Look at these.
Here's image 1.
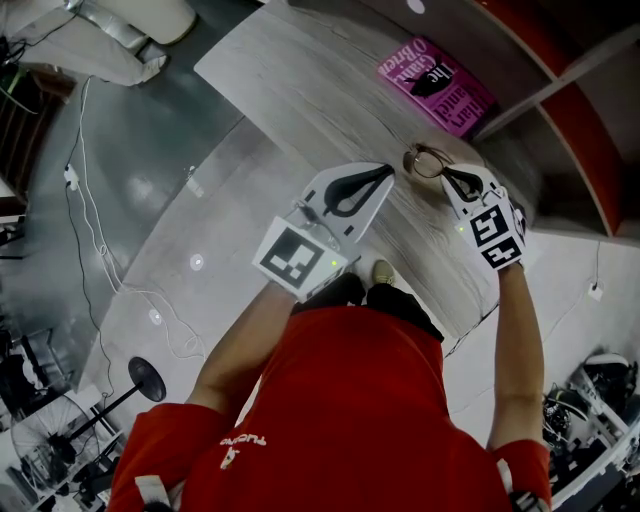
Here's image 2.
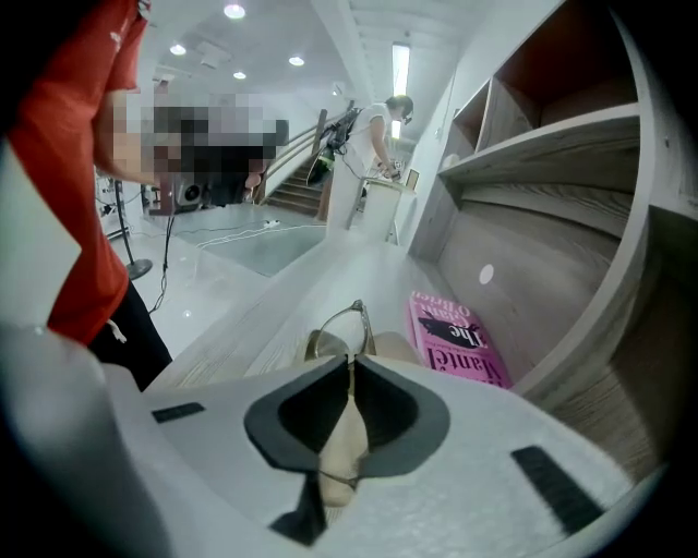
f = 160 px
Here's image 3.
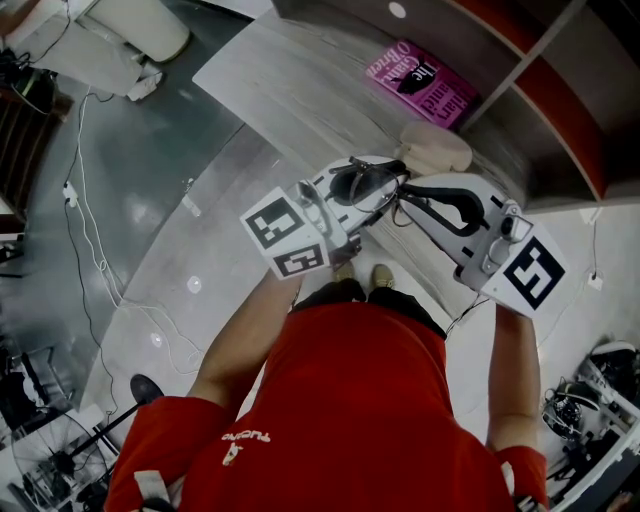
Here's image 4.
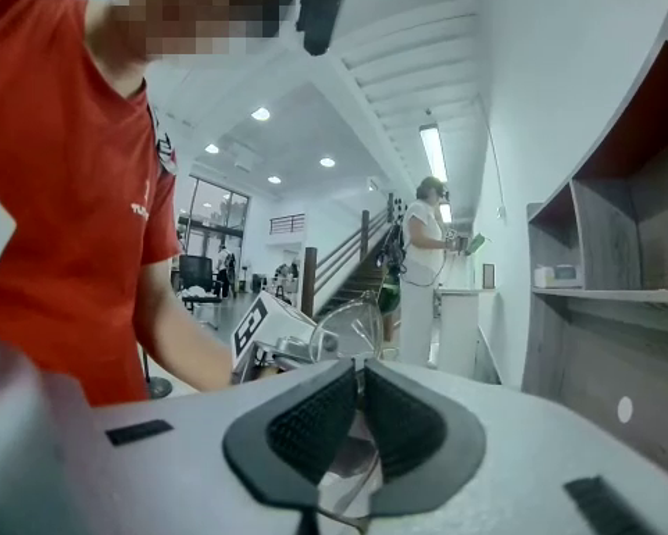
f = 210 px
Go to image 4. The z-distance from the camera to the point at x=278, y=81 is 57.3 inches.
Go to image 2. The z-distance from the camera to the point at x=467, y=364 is 7.6 inches.
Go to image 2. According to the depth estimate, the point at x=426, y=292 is 16.7 inches from the camera.
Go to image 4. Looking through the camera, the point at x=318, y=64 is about 49.7 inches away.
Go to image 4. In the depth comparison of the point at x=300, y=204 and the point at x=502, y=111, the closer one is the point at x=502, y=111.
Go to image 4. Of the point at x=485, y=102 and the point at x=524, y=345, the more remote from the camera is the point at x=485, y=102.
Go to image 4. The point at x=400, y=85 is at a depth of 61.0 inches.
